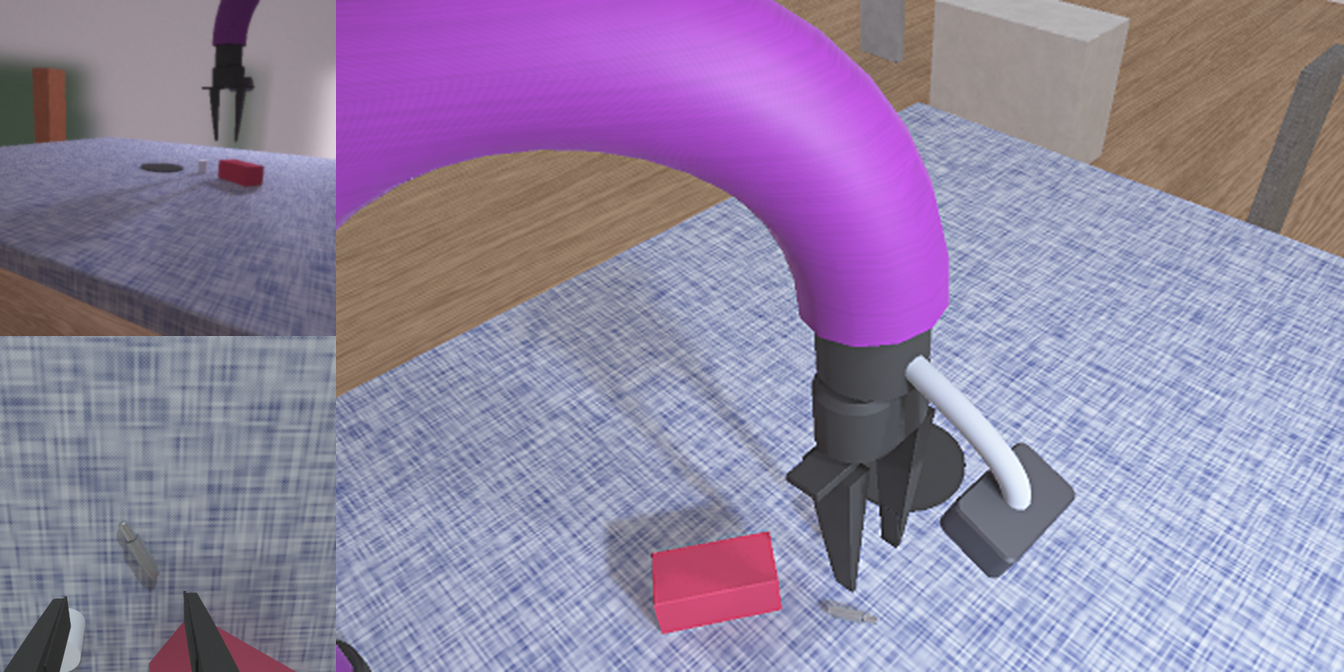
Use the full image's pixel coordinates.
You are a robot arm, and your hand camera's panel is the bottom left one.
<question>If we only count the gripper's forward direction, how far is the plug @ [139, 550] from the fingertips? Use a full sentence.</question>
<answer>The fingertips would come level with the plug @ [139, 550] after a forward move of 63 mm.</answer>
